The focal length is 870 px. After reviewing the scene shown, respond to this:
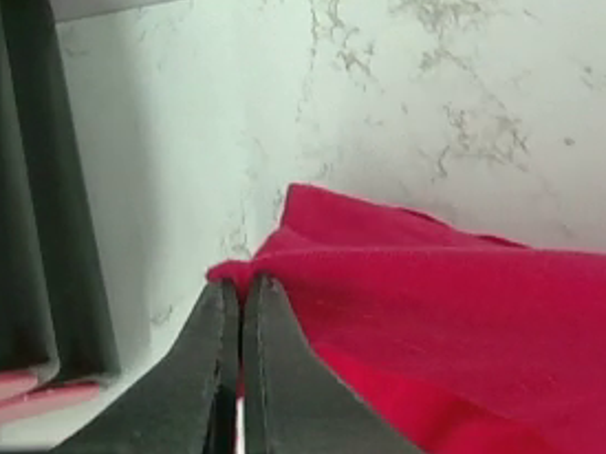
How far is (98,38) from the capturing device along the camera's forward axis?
1.423ft

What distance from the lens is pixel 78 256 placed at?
361mm

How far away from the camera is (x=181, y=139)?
0.413 meters

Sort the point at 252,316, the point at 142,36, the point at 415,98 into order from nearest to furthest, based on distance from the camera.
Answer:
the point at 252,316
the point at 415,98
the point at 142,36

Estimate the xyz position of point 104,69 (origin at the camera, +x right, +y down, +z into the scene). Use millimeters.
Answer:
(-101, -80, 429)

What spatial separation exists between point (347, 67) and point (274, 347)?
1.015 feet

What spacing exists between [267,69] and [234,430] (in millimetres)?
338

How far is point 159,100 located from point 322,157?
8.7cm

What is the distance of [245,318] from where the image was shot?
0.410ft

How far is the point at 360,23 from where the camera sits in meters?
0.409

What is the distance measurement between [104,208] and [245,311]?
0.298 meters

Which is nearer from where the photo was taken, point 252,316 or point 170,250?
point 252,316

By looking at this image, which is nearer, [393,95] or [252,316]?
[252,316]

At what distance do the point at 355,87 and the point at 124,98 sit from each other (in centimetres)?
11.5

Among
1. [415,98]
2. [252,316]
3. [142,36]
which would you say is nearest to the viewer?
[252,316]

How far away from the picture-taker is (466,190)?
0.382 metres

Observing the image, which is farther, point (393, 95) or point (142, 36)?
point (142, 36)

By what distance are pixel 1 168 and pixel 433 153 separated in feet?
0.609

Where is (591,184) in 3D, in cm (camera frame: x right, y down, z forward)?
(12.2, -1.9, 37.3)

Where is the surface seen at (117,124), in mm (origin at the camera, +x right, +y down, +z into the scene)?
(-92, -51, 421)

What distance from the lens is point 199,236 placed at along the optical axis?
401mm

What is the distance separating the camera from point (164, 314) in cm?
39.6

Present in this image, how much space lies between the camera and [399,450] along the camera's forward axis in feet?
0.263
